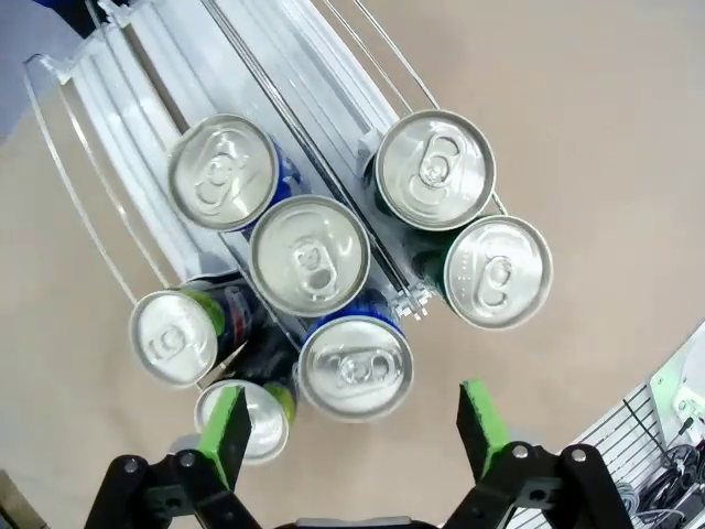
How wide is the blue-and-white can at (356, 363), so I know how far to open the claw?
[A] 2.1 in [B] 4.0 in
A
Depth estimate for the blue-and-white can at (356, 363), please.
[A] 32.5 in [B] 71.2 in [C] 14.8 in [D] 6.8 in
D
